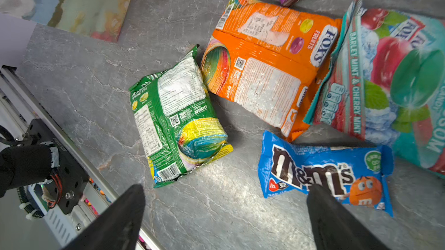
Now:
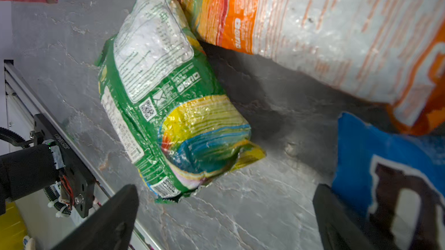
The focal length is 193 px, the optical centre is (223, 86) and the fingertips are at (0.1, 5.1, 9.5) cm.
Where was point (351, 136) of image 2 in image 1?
[266, 137]
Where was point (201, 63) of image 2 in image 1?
[208, 101]
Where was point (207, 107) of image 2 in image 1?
[208, 123]
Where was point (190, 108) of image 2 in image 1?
[199, 122]
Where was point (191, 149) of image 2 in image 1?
[195, 144]
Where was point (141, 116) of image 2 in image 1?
[169, 124]
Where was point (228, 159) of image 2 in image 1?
[215, 150]
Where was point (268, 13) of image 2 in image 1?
[242, 87]
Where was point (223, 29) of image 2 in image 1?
[222, 88]
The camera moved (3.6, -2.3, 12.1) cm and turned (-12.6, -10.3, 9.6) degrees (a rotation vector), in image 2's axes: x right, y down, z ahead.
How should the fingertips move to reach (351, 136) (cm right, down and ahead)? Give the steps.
Match in image 1: (266, 137)
Lens distortion: small, but non-square pixels can throw off triangulation
Depth by eye: about 7.5 cm
Right of the camera: about 5.0 cm
Down from the camera: about 1.8 cm
From the fingertips = (right, down, depth) - fingertips = (5.0, 1.8, 7.5) - (0.1, 5.1, 9.5) = (4.9, -3.3, -2.0) cm
Between the fingers? no
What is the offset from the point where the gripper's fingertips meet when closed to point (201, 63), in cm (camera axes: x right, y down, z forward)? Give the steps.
Match in image 1: (208, 101)
Lens distortion: small
With the camera's turn undone = (208, 101) rotated by (12.6, 10.3, -9.6) degrees = (242, 58)
Parallax in x = 242 - 201 = 41 px
Pixels from centre = 242 - 223 = 19 px
Depth = (focal length * move right - pixels from centre * move ahead) / parallax = (193 * 3.6 - 19 * 12.1) / 41 = (694.8 - 229.9) / 41 = 464.9 / 41 = 11.3 cm
Right of the camera = (x - centre x) * depth / focal length = (201 - 223) * 11.3 / 193 = -1.3 cm
Down from the camera = (y - centre y) * depth / focal length = (63 - 86) * 11.3 / 193 = -1.3 cm
From the fingertips = (right, down, depth) - fingertips = (-1.3, -1.3, 11.3) - (0.1, 5.1, 9.5) = (-1.4, -6.4, 1.8) cm
Between the fingers? no
